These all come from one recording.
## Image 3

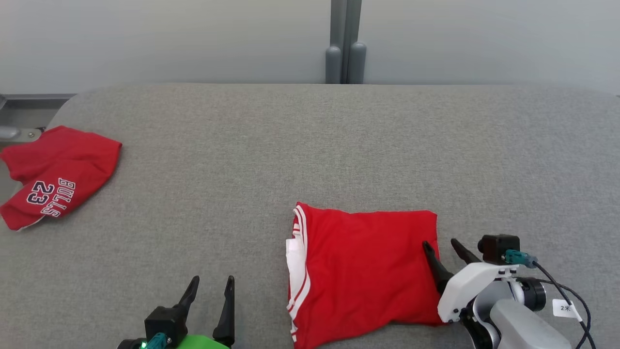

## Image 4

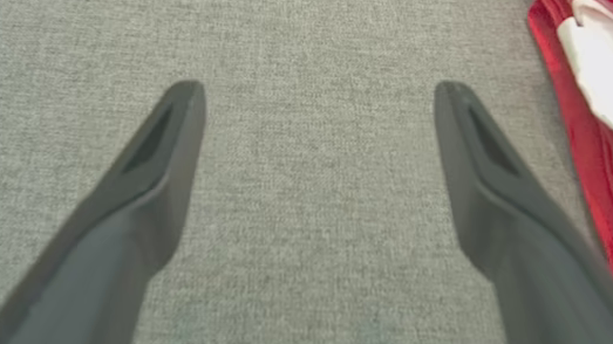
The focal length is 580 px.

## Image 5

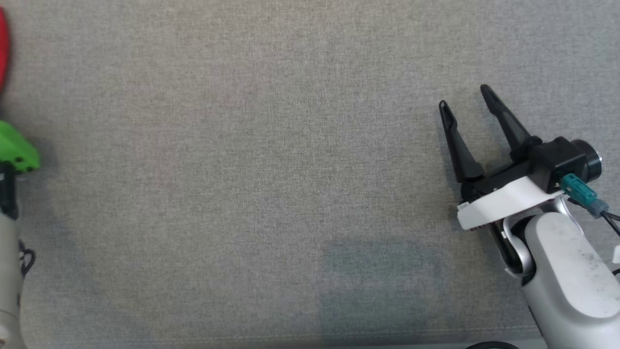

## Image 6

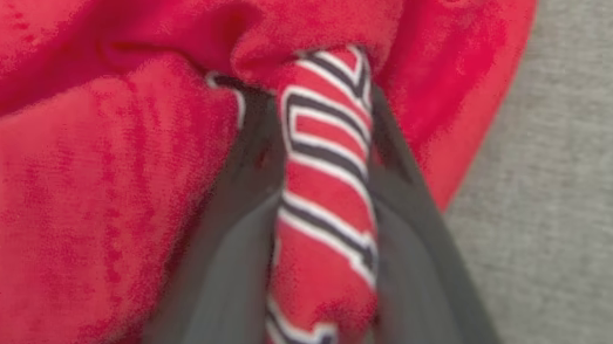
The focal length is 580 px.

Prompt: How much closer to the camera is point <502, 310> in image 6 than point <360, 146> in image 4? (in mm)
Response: 84

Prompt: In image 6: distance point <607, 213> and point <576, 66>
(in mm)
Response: 30

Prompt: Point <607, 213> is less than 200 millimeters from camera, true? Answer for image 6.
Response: yes

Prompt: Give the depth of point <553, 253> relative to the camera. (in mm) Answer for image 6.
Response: 100

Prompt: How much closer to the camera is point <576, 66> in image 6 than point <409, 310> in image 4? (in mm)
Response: 50

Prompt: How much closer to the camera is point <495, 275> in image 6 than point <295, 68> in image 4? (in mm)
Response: 95

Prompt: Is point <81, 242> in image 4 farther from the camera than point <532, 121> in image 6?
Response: no

